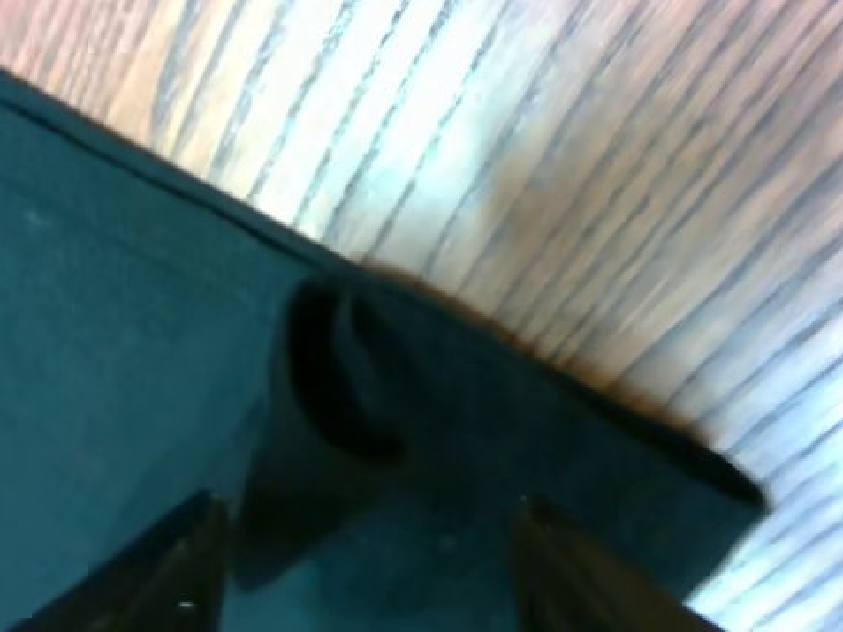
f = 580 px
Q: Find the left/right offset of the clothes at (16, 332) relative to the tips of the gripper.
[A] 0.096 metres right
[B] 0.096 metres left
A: [B] 0.096 metres left
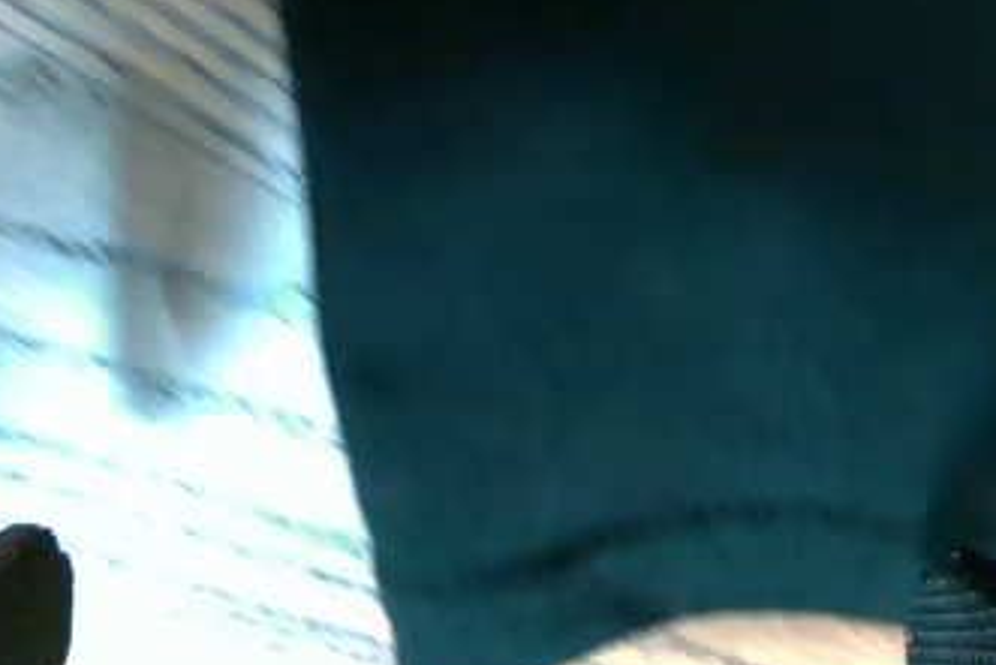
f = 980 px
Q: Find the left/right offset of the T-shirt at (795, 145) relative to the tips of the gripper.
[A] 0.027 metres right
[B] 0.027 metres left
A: [A] 0.027 metres right
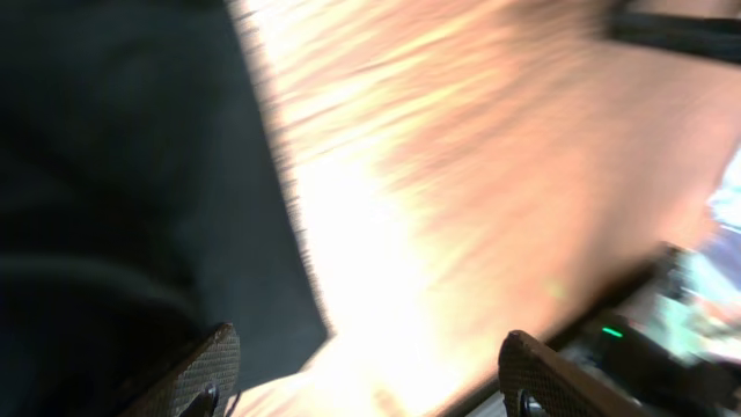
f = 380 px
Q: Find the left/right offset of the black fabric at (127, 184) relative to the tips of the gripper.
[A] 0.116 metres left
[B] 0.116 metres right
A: [A] 0.116 metres left
